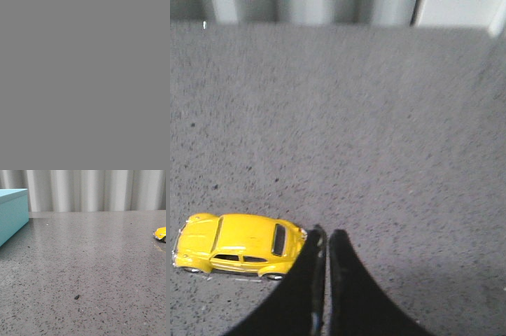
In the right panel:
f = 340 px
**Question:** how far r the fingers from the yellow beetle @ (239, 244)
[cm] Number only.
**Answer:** 17.1

